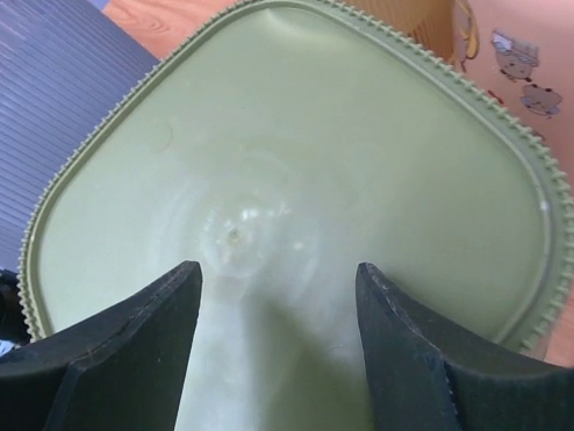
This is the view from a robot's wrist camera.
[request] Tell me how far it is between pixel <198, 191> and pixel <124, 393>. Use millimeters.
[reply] Just about 115 millimeters.
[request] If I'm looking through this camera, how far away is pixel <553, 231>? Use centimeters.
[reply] Around 13 centimeters.
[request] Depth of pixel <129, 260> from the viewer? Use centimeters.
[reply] Its depth is about 19 centimeters.
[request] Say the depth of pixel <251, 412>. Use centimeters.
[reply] Estimated at 15 centimeters.
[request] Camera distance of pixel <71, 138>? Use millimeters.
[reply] It's 379 millimeters away.
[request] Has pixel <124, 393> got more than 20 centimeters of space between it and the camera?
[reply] Nope.
